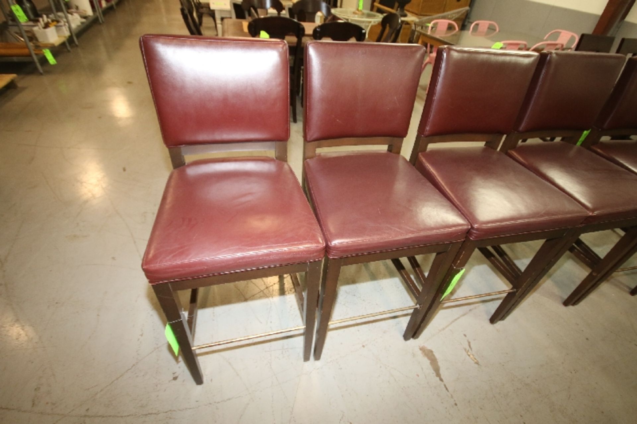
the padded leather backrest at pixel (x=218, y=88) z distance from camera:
113.2 cm.
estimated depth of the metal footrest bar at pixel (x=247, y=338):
112.4 cm.
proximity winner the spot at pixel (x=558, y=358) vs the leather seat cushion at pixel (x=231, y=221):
The leather seat cushion at pixel (x=231, y=221).
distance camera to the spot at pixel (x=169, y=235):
95.7 cm.
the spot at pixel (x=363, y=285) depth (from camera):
162.0 cm.
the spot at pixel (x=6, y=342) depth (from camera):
128.8 cm.
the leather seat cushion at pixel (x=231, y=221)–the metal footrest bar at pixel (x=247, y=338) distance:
39.3 cm.
